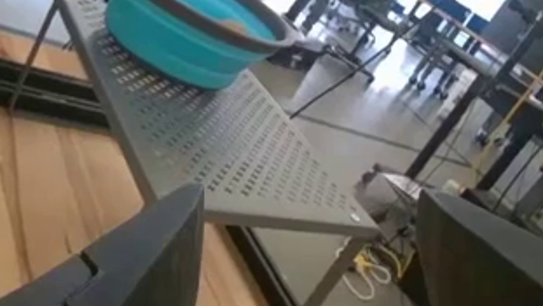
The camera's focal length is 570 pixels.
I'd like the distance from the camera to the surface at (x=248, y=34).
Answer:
Maybe 48.0 cm.
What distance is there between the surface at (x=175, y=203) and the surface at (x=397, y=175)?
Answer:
Around 356.5 cm.
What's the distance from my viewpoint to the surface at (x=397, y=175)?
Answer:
The surface at (x=397, y=175) sits about 356.7 cm away.
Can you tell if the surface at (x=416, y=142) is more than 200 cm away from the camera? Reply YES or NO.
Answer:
YES
